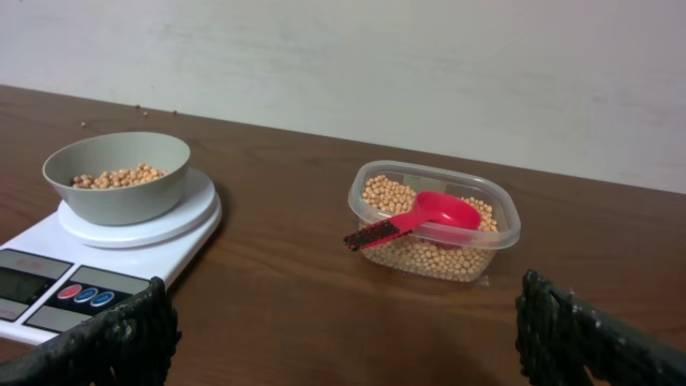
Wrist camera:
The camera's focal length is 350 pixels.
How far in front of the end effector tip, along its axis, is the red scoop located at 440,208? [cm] 23 centimeters.
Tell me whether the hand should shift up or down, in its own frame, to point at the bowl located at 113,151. Down.
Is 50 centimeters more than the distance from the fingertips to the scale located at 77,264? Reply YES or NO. YES.
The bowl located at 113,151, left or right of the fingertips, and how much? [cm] Left by 24 centimeters.
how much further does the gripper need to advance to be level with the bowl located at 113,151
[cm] 27 centimeters.
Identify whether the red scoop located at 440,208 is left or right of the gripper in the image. Right.
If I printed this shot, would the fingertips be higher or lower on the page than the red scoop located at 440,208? Lower.
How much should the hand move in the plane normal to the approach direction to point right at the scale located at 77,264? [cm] Left by 22 centimeters; down by 11 centimeters.
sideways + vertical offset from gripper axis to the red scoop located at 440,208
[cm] Right by 10 centimeters; down by 9 centimeters.
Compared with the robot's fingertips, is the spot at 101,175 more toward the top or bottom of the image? Top.
